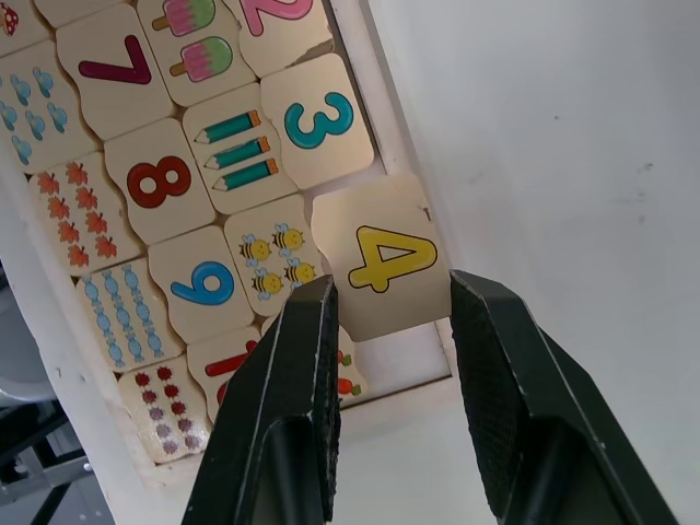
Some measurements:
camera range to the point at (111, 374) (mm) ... 153
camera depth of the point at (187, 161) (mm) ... 136
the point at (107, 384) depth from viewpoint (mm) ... 154
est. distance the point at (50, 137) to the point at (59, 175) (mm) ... 12
